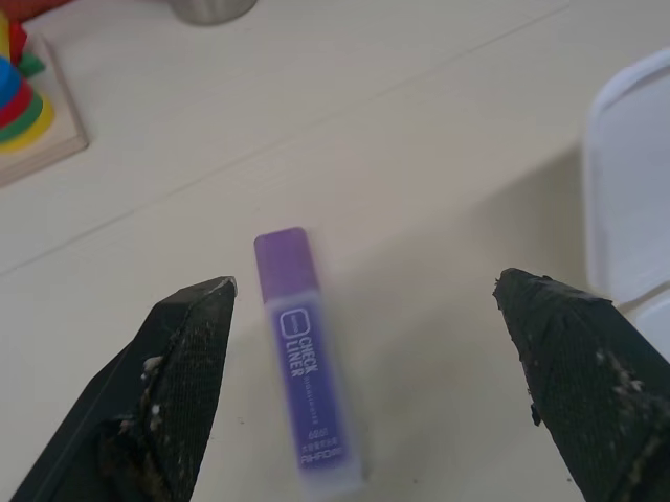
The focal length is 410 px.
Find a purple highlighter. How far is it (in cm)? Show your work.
Pixel: (305, 366)
Opposite edges: (280, 369), (331, 356)
Size in pixels = sqrt((331 - 280)^2 + (369 - 356)^2) = 53 px
Real size ≈ 2.2 cm
Distance from the camera = focal length * real size / size in pixels = 410 * 2.2 / 53 = 17.0 cm
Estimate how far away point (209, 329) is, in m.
0.084
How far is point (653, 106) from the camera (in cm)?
13.0
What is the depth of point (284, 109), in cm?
26.8
